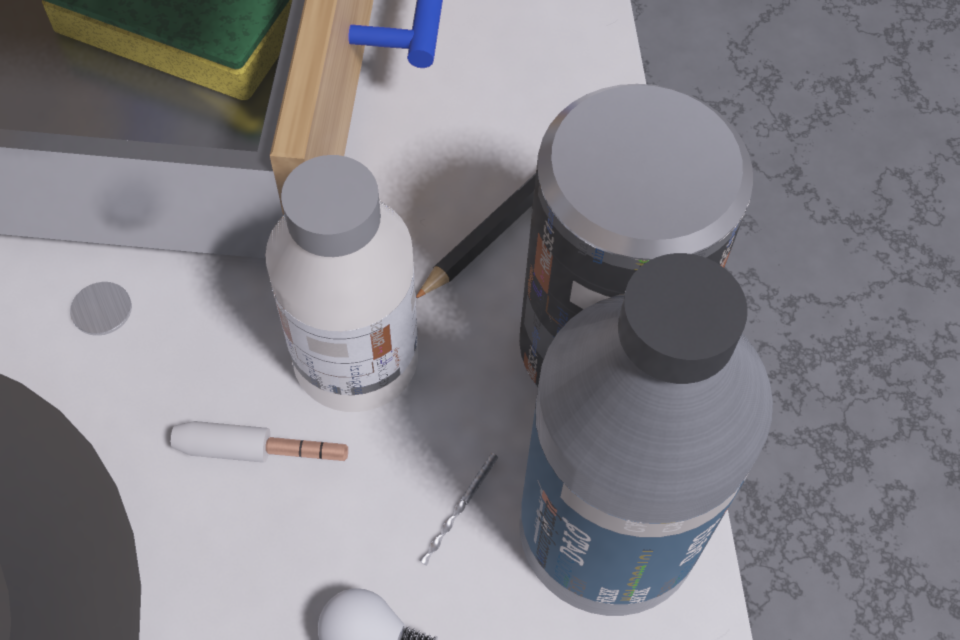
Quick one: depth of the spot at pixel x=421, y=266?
~48.0 cm
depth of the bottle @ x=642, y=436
~30.4 cm
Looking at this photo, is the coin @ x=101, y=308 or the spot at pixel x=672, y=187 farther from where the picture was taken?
the coin @ x=101, y=308
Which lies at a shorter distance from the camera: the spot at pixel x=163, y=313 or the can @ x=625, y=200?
the can @ x=625, y=200
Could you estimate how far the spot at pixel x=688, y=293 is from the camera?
~28.8 cm
